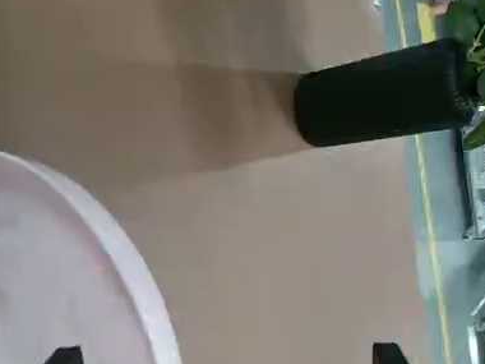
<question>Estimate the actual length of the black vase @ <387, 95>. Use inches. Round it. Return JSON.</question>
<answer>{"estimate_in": 8}</answer>
